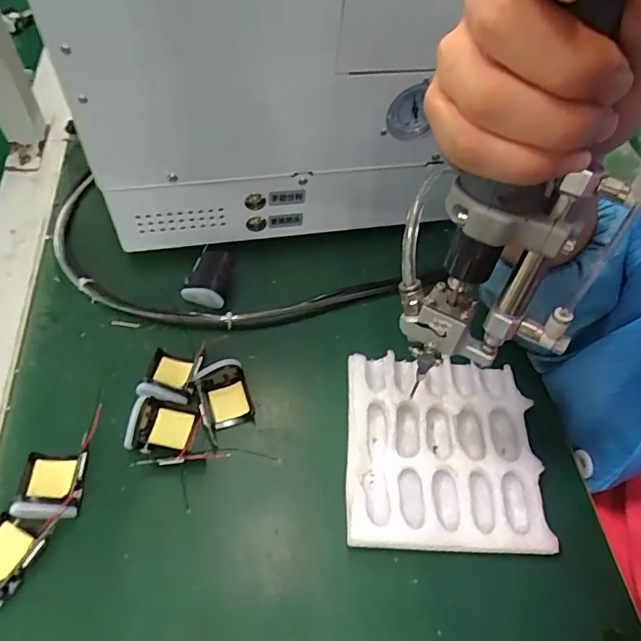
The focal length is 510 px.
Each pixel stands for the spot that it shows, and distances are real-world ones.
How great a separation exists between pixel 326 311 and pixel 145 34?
0.761ft

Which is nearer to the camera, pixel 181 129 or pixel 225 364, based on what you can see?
pixel 225 364

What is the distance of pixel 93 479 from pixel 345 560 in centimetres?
17.0

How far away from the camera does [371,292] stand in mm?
422

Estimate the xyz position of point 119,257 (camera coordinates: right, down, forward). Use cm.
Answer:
(-18.2, -5.7, 45.8)

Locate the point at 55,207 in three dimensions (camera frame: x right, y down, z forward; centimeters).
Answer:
(-24.7, -10.6, 47.3)

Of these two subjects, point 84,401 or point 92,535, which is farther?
point 84,401

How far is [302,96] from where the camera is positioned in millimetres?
431

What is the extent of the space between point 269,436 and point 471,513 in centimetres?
14.2

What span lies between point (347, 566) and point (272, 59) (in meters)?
0.36

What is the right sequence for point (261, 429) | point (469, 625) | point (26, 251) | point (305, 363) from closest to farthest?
1. point (469, 625)
2. point (261, 429)
3. point (305, 363)
4. point (26, 251)

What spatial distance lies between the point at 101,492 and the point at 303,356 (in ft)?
0.55

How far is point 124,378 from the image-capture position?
37.6 cm

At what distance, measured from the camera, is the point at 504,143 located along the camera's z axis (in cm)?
17.7

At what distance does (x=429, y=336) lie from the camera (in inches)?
10.28

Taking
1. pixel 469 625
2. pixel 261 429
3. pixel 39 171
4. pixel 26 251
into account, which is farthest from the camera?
pixel 39 171

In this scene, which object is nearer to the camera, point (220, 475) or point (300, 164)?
point (220, 475)

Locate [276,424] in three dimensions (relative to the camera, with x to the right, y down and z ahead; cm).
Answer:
(-3.2, 7.4, 36.1)

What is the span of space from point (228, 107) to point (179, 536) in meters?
0.34

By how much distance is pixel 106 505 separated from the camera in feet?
1.05

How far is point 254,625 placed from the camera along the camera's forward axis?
0.957 feet

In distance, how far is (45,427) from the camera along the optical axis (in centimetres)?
34.8

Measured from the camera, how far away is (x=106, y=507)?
1.051ft
